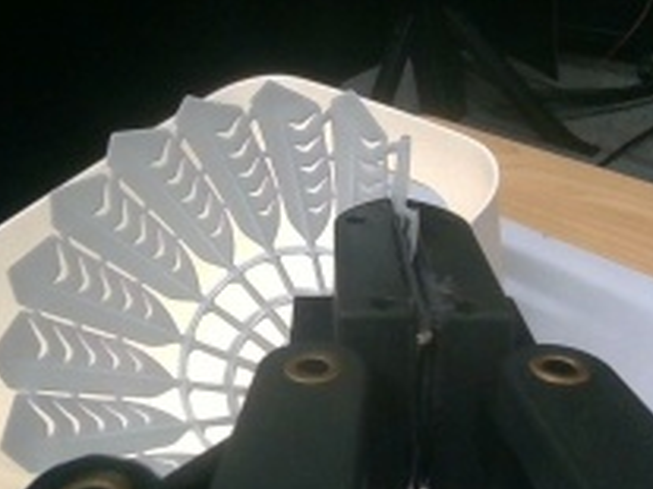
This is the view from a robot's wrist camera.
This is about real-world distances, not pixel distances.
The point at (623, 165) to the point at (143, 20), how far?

39.4 in

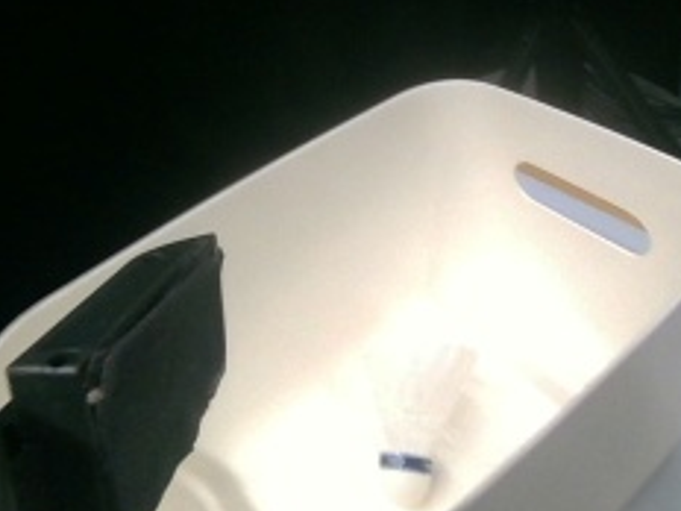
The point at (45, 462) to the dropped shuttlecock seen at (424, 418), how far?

12.0 in

